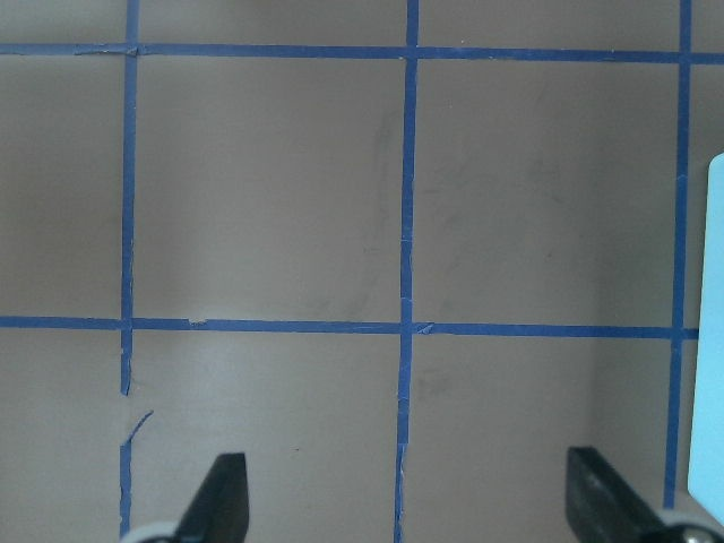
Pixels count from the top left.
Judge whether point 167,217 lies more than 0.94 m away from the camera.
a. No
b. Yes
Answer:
a.
